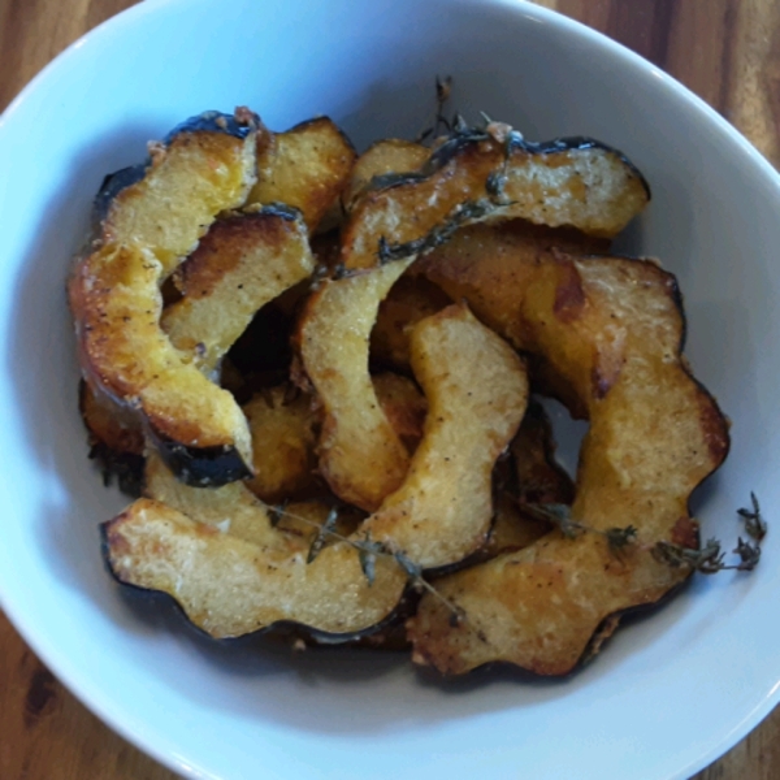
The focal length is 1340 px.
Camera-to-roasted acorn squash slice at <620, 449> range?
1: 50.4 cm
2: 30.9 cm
2: 30.9 cm
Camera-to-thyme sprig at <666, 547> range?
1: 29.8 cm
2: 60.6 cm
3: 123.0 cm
1: 29.8 cm
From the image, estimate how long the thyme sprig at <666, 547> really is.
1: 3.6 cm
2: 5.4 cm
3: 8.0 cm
2: 5.4 cm
